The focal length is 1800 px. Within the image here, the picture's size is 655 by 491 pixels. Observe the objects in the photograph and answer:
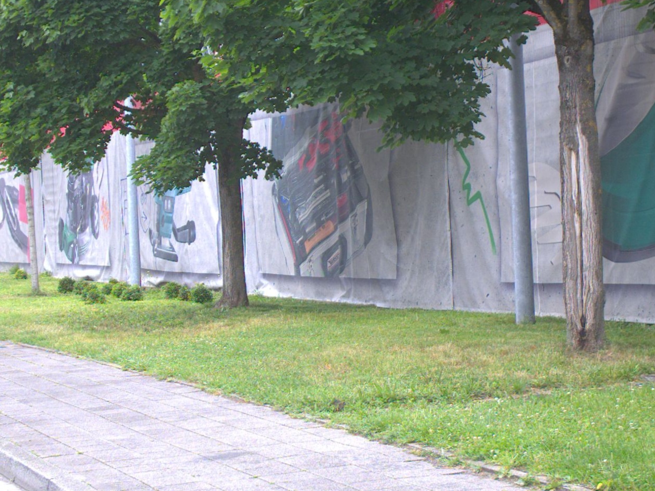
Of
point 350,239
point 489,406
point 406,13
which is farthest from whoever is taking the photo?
point 350,239

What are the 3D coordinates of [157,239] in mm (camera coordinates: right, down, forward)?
(-3511, -122, 37195)

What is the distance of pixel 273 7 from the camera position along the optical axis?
627 inches

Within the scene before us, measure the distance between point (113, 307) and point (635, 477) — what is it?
1986cm

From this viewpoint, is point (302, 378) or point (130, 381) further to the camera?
point (130, 381)

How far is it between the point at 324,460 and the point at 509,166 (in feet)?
36.9

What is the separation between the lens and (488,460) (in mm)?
10290

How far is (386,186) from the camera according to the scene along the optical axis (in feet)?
82.6

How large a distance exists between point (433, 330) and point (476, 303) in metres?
3.25

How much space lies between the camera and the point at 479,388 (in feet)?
44.6

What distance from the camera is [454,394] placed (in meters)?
13.5

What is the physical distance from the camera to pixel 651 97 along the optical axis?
18.5m

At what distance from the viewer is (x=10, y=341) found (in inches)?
935

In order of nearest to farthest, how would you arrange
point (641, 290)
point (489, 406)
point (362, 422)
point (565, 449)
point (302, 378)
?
point (565, 449)
point (362, 422)
point (489, 406)
point (302, 378)
point (641, 290)

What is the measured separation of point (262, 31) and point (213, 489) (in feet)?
20.2

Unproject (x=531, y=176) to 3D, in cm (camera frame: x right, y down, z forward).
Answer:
(218, -73, 1938)

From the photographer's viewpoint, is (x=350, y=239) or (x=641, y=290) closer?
(x=641, y=290)

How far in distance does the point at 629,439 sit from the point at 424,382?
392cm

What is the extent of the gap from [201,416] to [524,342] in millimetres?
4332

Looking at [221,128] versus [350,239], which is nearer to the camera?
[221,128]

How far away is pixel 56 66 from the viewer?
22.6 m

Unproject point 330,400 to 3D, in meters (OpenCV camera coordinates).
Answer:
(0.02, 1.14, 13.35)

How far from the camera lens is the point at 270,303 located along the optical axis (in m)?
25.7
